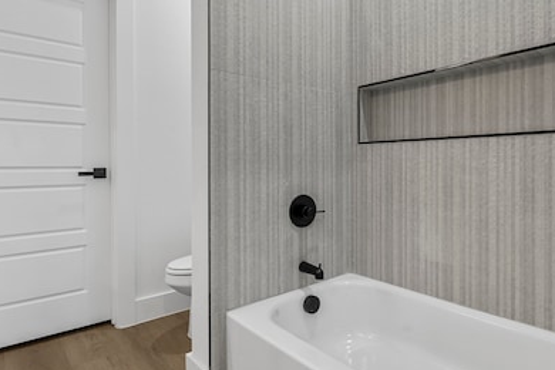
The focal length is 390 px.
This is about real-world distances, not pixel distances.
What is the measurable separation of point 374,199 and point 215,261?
806 millimetres

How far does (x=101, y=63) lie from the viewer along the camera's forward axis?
2.53 meters

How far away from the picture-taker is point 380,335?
5.76 ft

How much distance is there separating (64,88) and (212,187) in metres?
1.34

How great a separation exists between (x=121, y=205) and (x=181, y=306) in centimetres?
78

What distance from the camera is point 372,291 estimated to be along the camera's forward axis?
71.6 inches

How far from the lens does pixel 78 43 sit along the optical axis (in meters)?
2.46

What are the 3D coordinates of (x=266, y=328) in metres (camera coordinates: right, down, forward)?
(-0.02, 0.51, 1.45)

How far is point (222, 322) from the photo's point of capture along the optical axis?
1.67 meters

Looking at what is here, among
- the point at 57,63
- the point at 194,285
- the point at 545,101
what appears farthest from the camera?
the point at 57,63

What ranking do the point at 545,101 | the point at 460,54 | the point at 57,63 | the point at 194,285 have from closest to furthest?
the point at 545,101 < the point at 460,54 < the point at 194,285 < the point at 57,63

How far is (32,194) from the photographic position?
238cm

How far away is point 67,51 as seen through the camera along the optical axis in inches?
95.3

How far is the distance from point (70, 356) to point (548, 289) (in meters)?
2.23

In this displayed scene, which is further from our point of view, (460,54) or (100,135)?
(100,135)

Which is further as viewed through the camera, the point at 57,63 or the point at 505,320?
the point at 57,63

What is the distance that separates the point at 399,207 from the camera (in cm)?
177

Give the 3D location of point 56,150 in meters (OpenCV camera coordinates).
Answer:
(-1.20, -0.20, 2.42)

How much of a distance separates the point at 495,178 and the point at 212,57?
3.95 feet

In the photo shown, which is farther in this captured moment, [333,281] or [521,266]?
[333,281]

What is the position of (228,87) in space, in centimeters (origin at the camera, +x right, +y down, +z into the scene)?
(-18, -40, 163)

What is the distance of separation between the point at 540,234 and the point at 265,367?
1052 mm

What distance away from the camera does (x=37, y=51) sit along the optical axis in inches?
92.2
